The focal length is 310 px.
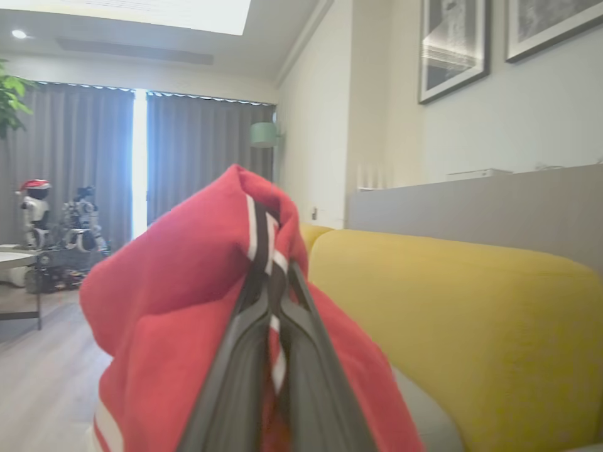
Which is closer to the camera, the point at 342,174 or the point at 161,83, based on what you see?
the point at 342,174

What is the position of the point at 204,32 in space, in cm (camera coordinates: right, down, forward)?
(-90.4, -180.6, 282.9)

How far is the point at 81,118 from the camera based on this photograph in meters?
3.14

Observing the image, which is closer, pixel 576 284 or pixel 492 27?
pixel 576 284

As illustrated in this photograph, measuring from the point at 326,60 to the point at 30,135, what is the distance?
313.9 cm

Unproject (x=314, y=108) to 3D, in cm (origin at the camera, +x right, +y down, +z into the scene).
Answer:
(10.0, -95.6, 255.4)

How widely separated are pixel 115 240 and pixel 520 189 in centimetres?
355.3

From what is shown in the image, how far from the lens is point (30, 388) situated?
1.08m

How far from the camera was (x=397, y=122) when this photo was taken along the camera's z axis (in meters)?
1.97

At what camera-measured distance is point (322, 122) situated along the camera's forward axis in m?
2.35

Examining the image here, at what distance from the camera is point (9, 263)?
1.46 meters

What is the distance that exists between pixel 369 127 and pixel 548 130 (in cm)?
102.3

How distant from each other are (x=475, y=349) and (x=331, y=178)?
1.62 m

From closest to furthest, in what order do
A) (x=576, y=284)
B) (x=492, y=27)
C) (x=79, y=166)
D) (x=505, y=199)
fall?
(x=576, y=284)
(x=505, y=199)
(x=492, y=27)
(x=79, y=166)

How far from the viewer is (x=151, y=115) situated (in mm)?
3369

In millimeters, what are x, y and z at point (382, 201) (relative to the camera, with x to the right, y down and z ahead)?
(409, -125, 1627)

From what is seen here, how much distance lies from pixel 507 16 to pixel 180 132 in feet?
10.29

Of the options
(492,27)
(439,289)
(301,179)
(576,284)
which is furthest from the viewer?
(301,179)

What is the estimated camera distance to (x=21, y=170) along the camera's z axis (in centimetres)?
292.8

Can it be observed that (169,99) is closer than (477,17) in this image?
No

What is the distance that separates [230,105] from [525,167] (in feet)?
10.58

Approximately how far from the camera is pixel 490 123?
1.35 m

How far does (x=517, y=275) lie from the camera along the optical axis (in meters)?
0.64
